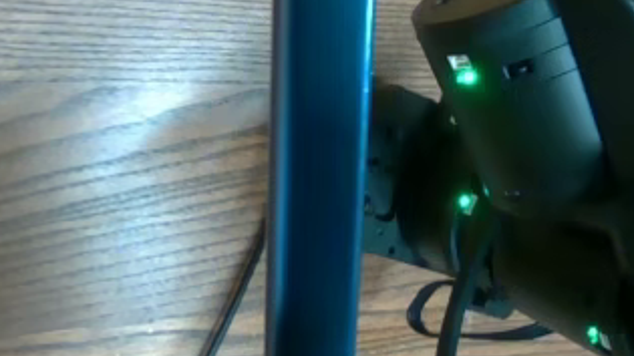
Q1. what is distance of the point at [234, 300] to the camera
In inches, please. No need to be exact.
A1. 13 in

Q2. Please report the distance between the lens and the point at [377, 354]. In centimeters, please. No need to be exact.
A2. 37 cm

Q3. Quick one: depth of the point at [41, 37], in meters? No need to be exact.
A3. 0.31 m

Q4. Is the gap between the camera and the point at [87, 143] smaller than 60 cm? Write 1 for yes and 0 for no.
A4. 1

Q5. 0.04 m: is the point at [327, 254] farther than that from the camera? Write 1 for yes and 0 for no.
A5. 1

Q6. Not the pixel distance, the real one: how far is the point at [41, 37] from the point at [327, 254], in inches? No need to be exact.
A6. 11 in

